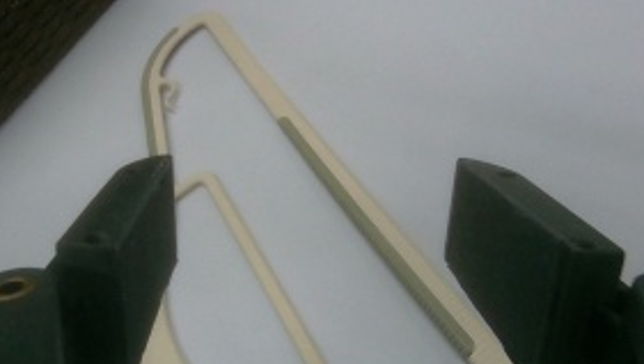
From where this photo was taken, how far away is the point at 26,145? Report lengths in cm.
33.5 cm
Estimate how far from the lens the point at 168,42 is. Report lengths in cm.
34.0 cm
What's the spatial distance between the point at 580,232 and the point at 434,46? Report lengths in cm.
21.0 cm
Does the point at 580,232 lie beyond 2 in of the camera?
yes
